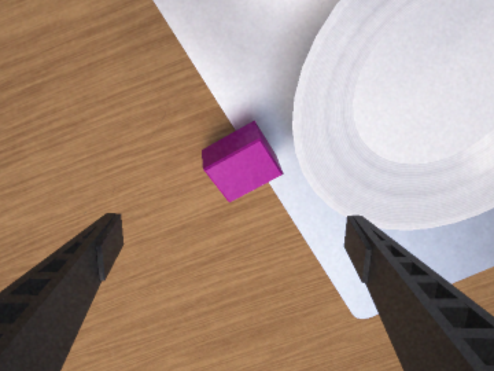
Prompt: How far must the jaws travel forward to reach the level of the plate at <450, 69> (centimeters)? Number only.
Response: 7.1

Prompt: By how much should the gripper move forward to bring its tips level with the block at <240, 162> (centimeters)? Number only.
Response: 5.1

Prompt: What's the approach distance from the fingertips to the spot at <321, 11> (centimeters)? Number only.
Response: 5.9

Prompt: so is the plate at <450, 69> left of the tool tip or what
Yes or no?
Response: no

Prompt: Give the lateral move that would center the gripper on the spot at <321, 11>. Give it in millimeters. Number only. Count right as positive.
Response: 44

